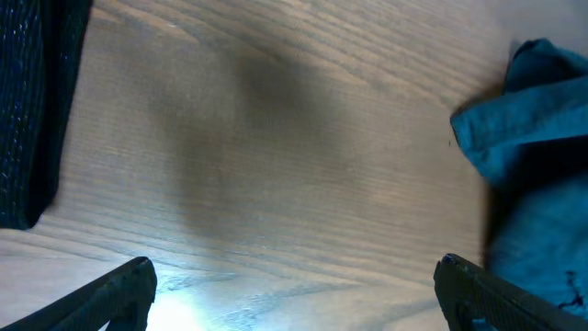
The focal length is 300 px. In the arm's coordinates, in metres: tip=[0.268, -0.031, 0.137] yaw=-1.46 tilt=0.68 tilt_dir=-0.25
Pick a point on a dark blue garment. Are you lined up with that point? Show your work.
Dark blue garment: pixel (521, 132)
Spot straight below the gripper: (241, 239)
Gap right in the picture ~ 0.256 m
Gap up in the picture ~ 0.100 m
Picture right, in the arm's axes = (cos(yaw), sin(yaw)) = (cos(-1.46), sin(-1.46)) = (0.111, -0.994)
Picture up, in the arm's axes = (-sin(yaw), cos(yaw)) = (0.994, 0.111)
Move = gap right * picture right + gap up * picture up = 0.256 * (0.111, -0.994) + 0.100 * (0.994, 0.111) = (0.128, -0.243) m
New position = tip + move = (0.268, -0.031) + (0.128, -0.243) = (0.396, -0.274) m
Length of the move = sqrt(0.128**2 + (-0.243)**2) = 0.275 m
Lined up (within 0.02 m)? 0.275 >= 0.02, so no
